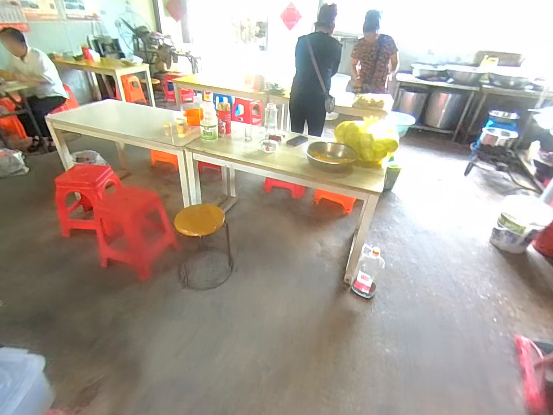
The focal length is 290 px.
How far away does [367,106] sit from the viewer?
2.661 m

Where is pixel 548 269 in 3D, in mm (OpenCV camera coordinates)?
(1979, 453, 2090)

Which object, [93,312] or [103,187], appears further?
[103,187]

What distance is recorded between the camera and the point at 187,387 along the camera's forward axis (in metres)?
1.303

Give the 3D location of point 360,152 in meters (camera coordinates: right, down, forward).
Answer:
(0.482, -0.317, 1.655)

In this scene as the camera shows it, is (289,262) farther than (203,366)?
Yes

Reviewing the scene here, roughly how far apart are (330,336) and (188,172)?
4.235ft

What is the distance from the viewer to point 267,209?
2.404m

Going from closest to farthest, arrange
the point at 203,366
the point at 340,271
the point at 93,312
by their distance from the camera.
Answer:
the point at 203,366 < the point at 93,312 < the point at 340,271

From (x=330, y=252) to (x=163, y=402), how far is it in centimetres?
130.7

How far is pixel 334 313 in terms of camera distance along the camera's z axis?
1.697 meters

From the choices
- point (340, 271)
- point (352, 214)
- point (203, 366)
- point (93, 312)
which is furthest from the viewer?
point (352, 214)

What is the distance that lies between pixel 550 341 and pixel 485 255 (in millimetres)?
679

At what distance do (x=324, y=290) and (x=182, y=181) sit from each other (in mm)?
1156

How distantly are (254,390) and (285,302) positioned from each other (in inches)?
20.18

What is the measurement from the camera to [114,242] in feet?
5.770

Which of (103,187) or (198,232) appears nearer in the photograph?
(198,232)

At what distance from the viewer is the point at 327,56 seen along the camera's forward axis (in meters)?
2.344

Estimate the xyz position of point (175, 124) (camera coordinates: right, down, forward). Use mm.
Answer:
(-655, -536, 1865)

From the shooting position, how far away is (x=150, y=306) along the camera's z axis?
1621 millimetres

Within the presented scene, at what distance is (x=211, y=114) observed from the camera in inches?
68.49

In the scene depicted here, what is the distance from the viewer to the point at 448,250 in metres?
2.173

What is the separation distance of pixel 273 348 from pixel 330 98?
2.088 metres
